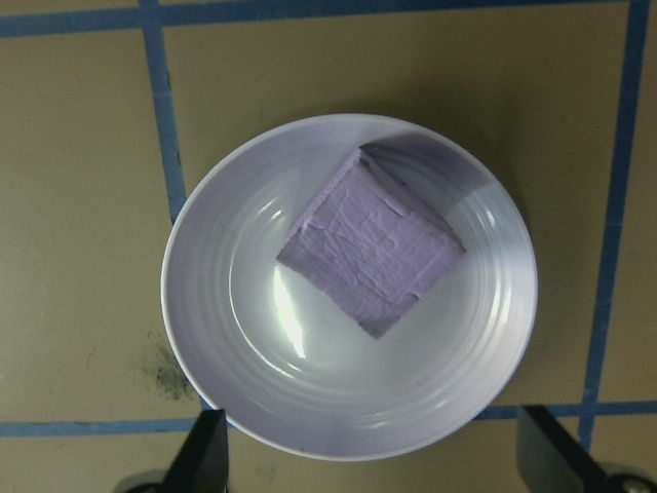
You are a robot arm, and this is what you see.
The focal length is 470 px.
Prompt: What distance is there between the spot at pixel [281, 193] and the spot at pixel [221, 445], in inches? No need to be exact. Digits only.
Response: 6

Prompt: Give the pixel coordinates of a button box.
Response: not in view

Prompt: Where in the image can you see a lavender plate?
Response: [227, 307]

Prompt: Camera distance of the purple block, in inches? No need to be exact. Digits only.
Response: 8

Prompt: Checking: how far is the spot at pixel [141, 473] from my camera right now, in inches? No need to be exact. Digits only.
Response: 13

